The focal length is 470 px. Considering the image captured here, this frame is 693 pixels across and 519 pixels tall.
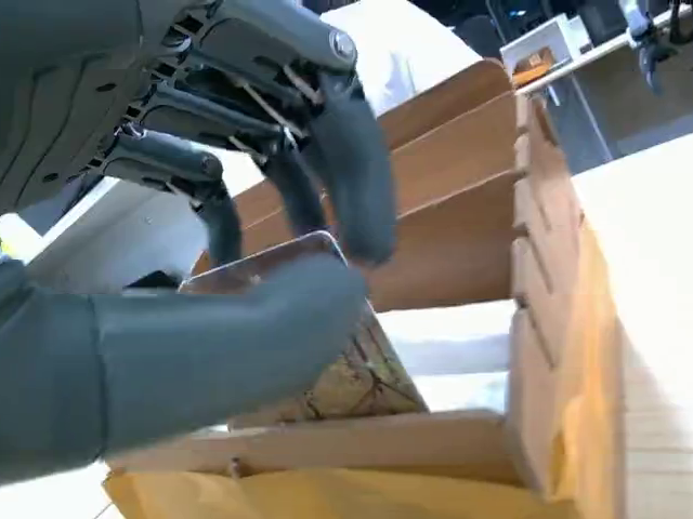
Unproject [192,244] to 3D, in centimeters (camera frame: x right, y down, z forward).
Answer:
(-24.9, -2.3, 74.6)

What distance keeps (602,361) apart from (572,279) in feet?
0.106

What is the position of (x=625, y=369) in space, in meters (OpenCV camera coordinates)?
(0.117, 0.046, 0.203)

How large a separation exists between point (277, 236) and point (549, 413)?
17.3 centimetres

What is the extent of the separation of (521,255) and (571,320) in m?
0.035

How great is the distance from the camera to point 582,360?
0.141 m

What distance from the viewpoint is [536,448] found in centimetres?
9.8

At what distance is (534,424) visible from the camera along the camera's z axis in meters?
0.100

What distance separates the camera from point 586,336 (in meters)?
0.154

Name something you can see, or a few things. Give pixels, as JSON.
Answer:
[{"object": "card", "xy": [354, 378]}]

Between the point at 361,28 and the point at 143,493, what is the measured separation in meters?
0.772

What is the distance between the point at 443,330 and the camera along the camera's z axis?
14.5 centimetres

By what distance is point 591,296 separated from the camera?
176 mm

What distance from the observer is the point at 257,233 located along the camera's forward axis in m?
0.257

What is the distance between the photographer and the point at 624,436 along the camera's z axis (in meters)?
0.167
